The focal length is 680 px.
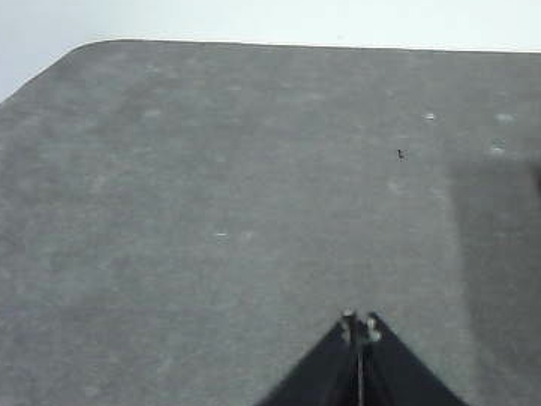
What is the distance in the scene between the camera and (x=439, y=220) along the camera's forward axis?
422 millimetres

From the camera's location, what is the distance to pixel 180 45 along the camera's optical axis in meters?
0.76

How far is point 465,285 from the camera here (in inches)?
14.28

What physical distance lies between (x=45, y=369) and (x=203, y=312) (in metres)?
0.07

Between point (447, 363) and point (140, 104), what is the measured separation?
0.39 m

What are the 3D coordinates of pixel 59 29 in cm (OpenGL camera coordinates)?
(-22.5, 18.8, -77.2)

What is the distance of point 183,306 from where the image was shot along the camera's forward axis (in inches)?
14.09

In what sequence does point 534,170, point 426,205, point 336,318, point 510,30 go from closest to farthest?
point 336,318 < point 426,205 < point 534,170 < point 510,30

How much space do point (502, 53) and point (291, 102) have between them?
27.4cm

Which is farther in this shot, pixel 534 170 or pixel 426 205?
pixel 534 170

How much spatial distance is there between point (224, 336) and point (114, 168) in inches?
8.00

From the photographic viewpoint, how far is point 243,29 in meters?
0.75

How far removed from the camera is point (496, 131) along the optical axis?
539mm

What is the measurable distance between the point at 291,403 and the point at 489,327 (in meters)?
0.26

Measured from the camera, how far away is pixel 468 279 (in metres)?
0.37

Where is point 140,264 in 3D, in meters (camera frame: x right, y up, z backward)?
(-0.072, -0.034, -0.392)

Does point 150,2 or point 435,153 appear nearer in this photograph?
point 435,153

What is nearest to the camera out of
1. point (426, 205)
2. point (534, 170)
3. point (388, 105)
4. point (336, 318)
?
point (336, 318)

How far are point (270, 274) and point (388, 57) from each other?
0.41 meters

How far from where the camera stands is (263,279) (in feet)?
1.23

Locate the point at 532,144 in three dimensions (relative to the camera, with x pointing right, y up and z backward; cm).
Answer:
(20.6, 4.6, -51.6)

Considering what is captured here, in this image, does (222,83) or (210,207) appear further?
(222,83)

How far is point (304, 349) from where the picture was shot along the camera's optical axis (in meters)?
0.33
